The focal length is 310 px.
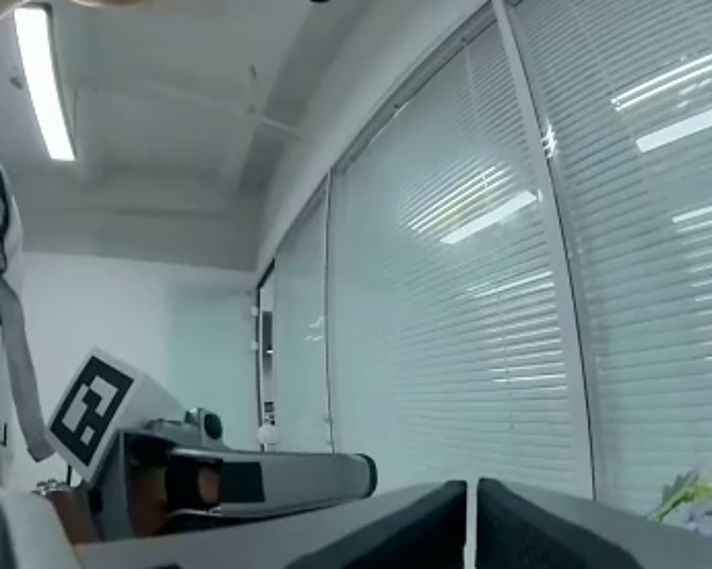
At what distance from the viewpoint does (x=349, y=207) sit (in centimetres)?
143.3

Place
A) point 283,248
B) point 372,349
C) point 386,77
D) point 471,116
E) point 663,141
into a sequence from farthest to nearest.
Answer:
point 283,248
point 386,77
point 372,349
point 471,116
point 663,141

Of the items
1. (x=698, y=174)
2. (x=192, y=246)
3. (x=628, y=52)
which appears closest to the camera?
(x=698, y=174)

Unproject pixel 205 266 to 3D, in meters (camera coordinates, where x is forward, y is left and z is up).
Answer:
(3.309, 1.547, 0.197)

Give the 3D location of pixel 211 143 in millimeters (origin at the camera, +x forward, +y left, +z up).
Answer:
(2965, 1407, 1319)

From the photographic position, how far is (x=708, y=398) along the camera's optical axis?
0.216m

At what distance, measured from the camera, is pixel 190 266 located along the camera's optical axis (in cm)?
319.4

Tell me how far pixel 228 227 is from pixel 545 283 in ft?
11.593

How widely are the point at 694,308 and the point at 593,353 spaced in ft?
0.577

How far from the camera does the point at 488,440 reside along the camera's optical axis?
0.556 meters

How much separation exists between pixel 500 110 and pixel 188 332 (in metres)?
3.207

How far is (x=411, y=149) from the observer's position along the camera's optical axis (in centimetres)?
103.8

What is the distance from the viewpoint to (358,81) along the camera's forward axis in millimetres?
1641

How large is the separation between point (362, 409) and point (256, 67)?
8.213 ft

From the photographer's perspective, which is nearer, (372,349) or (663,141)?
(663,141)

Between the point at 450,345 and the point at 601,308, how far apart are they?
0.372 m

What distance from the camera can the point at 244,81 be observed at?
2.356 metres

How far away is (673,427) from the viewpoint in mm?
250

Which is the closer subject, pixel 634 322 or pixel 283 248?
pixel 634 322

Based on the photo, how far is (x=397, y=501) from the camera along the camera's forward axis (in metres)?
0.076

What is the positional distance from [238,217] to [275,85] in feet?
5.101

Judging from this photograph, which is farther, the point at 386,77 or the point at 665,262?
the point at 386,77

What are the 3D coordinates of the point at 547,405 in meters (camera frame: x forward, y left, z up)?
(0.445, -0.326, -0.212)
